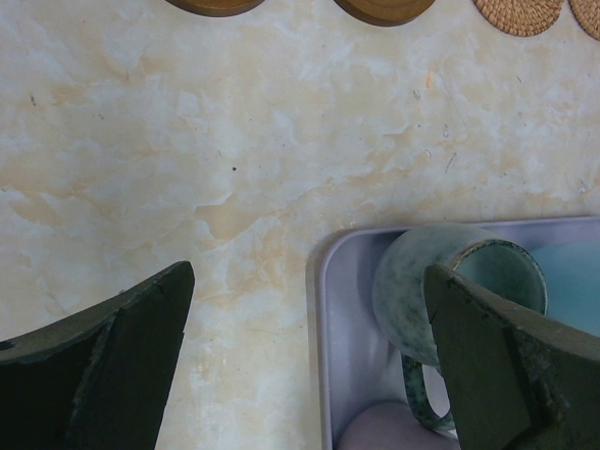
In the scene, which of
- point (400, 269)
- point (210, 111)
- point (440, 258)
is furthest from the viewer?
point (210, 111)

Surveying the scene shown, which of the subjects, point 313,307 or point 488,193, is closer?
point 313,307

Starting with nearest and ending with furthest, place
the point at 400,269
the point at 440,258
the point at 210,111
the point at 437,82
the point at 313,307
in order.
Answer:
the point at 440,258 < the point at 400,269 < the point at 210,111 < the point at 313,307 < the point at 437,82

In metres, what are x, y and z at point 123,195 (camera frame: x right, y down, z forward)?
(-0.111, -0.019, 0.253)

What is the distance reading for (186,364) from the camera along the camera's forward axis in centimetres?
26.4

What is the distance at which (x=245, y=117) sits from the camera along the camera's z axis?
0.274m

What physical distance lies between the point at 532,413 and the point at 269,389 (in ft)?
0.749

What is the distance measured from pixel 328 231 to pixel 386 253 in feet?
0.149

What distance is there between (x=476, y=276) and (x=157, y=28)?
27.2cm

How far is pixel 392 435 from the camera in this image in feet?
0.831

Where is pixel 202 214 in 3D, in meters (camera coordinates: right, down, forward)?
(-0.065, -0.007, 0.267)

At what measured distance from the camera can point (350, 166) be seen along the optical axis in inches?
11.66

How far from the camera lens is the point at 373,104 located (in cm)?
30.1

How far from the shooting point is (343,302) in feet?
0.959

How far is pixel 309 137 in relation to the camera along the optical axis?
0.287 meters

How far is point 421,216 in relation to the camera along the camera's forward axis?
314 mm

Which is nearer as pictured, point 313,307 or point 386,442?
point 386,442

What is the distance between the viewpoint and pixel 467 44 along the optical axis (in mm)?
325

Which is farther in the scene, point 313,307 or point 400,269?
point 313,307

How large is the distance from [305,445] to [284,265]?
0.433 ft

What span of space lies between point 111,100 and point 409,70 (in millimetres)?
217

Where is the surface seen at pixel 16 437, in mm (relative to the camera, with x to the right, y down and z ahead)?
(-46, 35, 65)

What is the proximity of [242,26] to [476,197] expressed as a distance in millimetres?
225
